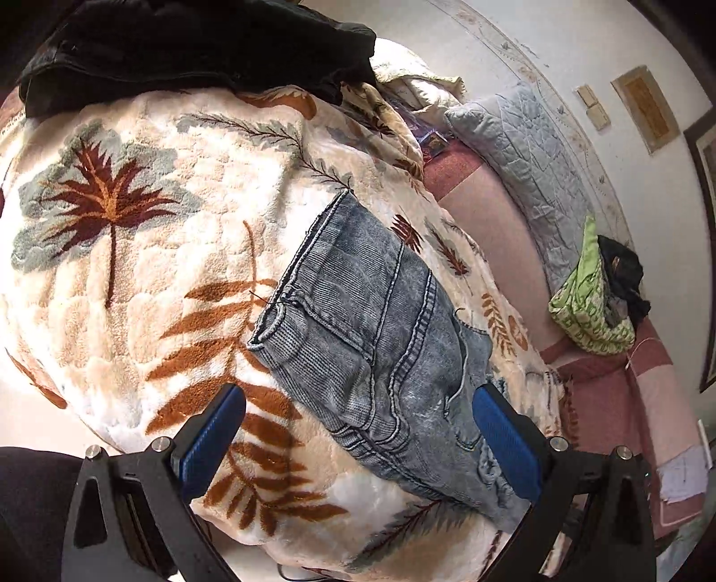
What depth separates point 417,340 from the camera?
0.196 meters

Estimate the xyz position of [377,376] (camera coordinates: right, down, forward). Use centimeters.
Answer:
(1.3, 4.3, 17.0)

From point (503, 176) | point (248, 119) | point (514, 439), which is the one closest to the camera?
point (514, 439)

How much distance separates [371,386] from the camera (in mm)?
149

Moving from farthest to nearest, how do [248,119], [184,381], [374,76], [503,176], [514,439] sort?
[503,176]
[374,76]
[248,119]
[184,381]
[514,439]

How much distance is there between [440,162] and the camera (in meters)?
0.631

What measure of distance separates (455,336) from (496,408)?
0.453ft

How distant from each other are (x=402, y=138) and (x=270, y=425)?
2.120 ft

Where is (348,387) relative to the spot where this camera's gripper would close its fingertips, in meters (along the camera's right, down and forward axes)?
(-0.004, 0.003, -0.003)

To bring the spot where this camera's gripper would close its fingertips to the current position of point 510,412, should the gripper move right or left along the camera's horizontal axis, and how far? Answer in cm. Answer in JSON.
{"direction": "right", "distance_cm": 5.4}

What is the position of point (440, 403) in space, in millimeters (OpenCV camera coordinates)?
(62, 70, 188)

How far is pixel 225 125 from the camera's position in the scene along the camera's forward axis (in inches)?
7.91

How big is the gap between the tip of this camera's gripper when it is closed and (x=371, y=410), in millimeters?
19

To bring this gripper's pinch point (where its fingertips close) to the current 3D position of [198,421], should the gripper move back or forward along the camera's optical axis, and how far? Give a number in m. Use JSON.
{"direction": "back", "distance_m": 0.054}

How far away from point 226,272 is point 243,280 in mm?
12

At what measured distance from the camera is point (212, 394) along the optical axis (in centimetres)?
12.0

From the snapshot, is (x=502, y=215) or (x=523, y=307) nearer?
(x=502, y=215)

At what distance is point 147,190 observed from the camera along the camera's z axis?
0.414 ft

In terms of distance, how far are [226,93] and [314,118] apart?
13.5cm

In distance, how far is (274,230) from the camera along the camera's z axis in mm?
190

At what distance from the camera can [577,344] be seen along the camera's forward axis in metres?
0.714

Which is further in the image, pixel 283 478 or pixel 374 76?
pixel 374 76

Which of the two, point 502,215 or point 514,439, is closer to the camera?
point 514,439

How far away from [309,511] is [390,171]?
47.0 centimetres

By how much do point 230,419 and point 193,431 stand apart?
20mm

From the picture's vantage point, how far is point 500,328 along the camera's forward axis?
0.502 metres

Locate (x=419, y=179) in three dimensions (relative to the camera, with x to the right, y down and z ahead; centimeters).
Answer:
(15.3, -31.6, 61.0)
